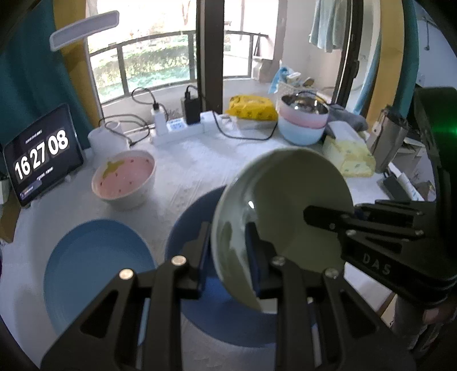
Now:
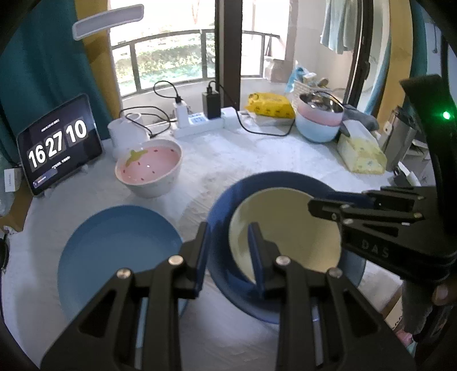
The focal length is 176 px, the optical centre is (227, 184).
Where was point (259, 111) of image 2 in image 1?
[240, 114]
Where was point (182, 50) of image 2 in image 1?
[171, 51]
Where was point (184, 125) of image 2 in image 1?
[162, 132]
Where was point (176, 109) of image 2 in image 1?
[154, 116]
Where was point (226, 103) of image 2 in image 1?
[208, 107]
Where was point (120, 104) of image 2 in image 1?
[99, 113]
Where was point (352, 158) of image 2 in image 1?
[338, 162]
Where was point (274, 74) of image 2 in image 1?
[262, 75]
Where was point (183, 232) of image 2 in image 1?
[156, 245]
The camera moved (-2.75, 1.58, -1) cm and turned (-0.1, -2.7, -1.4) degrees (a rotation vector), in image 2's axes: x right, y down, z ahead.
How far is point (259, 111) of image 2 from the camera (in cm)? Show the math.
Same point in image 1: (240, 114)
Lens distortion: too large to triangulate
Depth ≈ 43.8 cm
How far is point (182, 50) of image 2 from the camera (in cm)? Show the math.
Same point in image 1: (171, 51)
Lens distortion: too large to triangulate
Depth ≈ 141.7 cm
